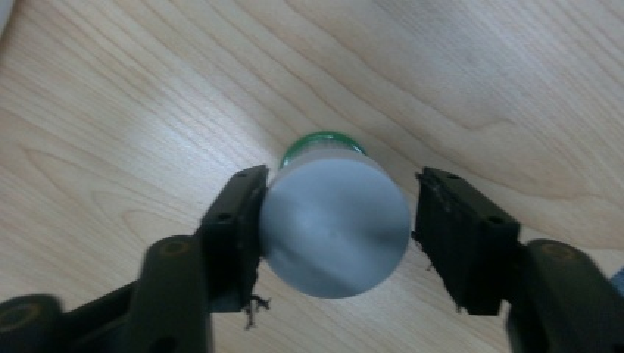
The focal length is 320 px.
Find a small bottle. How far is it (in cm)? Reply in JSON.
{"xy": [334, 212], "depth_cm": 6.9}
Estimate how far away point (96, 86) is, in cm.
12.5
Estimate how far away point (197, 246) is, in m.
0.067
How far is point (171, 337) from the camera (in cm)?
4.7
